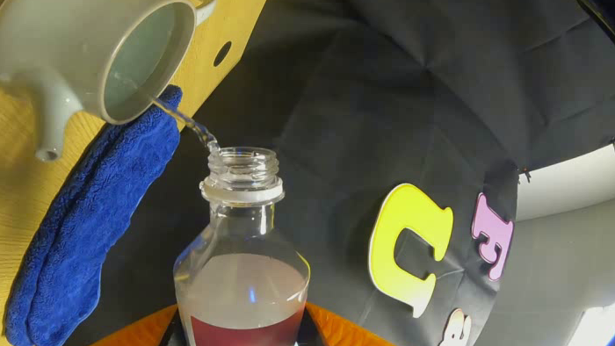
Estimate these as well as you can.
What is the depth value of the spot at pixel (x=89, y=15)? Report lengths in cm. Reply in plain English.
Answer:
Roughly 5.2 centimeters from the viewpoint.
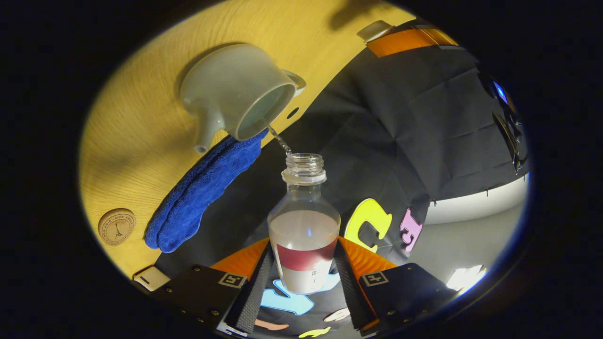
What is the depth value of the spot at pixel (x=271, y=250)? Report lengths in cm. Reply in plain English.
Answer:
Roughly 11.8 centimeters from the viewpoint.
